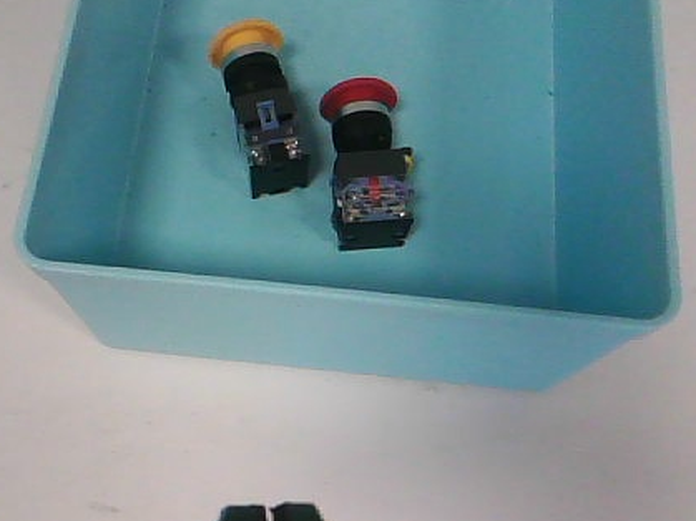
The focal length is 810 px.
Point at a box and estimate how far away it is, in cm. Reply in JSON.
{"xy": [539, 258], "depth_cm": 39.3}
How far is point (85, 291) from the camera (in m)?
0.305
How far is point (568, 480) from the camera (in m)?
0.364
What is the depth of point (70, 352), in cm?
38.4
